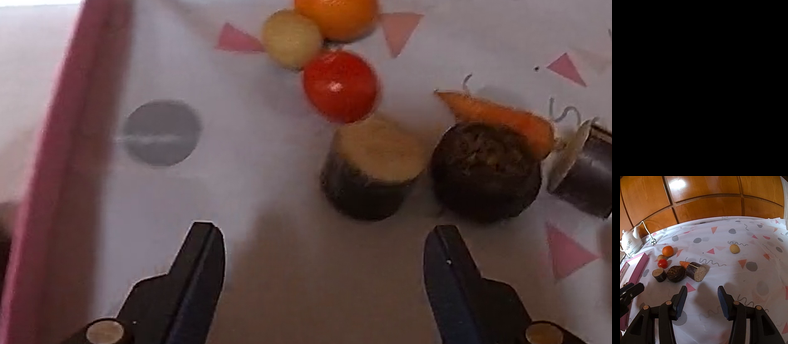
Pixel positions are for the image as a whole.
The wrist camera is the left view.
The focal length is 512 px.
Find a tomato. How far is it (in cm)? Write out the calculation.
Position in the image: (341, 87)
Opposite edges: (315, 108), (368, 63)
Span in pixels = √((368 − 315)² + (108 − 63)²) = 70 px
Real span ≈ 2.8 cm
Depth = focal length × real span / span in pixels = 512 × 2.8 / 70 = 20.5 cm
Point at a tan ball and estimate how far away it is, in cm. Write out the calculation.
Position in the image: (291, 38)
Opposite edges: (270, 57), (309, 19)
Span in pixels = √((309 − 270)² + (57 − 19)²) = 54 px
Real span ≈ 2.3 cm
Depth = focal length × real span / span in pixels = 512 × 2.3 / 54 = 21.8 cm
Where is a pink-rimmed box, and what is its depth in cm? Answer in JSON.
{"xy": [53, 103], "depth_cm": 15.3}
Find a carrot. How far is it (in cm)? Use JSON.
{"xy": [501, 117], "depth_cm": 21.1}
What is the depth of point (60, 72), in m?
0.162
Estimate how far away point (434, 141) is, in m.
0.212
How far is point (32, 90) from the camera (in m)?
0.187
